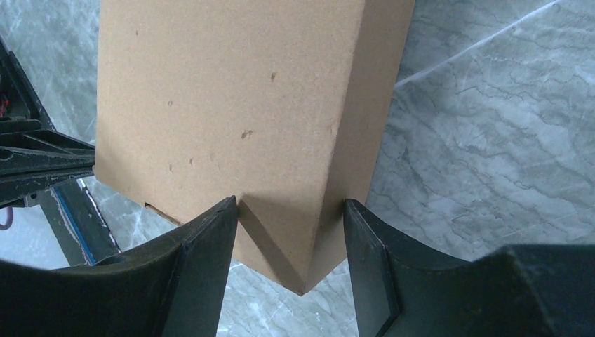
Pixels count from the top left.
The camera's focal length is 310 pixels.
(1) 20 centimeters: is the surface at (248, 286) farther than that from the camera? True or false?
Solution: True
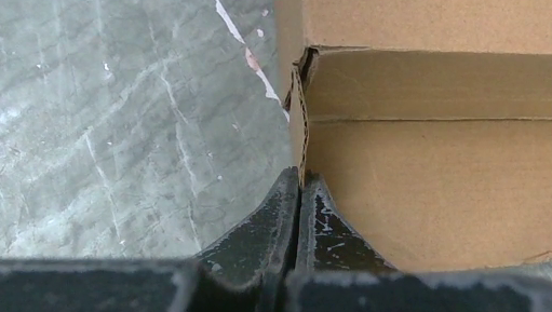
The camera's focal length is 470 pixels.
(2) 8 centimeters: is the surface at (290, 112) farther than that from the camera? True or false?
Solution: True
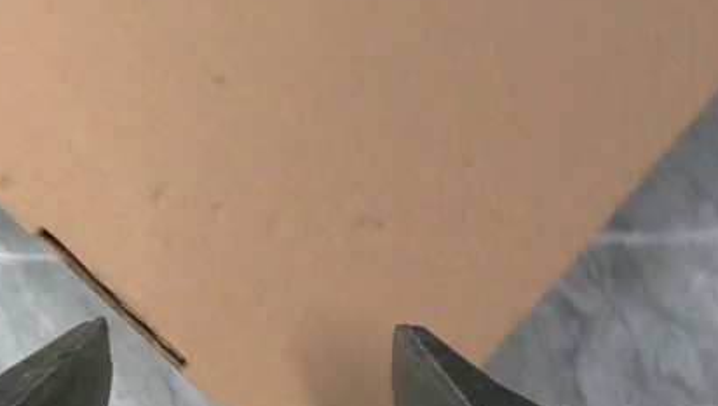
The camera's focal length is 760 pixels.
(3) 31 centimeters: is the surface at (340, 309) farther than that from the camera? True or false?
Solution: False
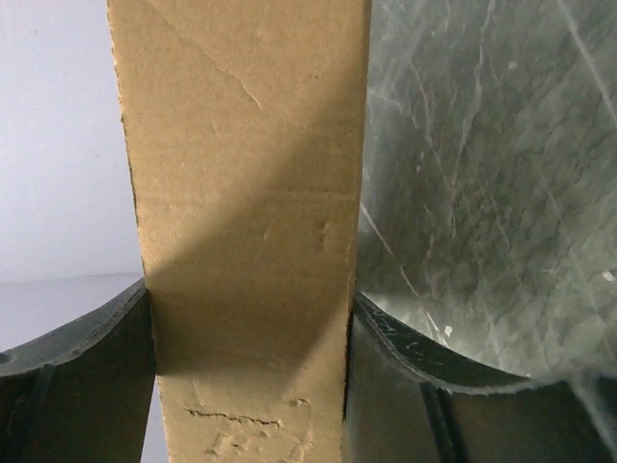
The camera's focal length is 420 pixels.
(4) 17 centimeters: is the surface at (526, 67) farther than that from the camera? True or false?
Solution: True
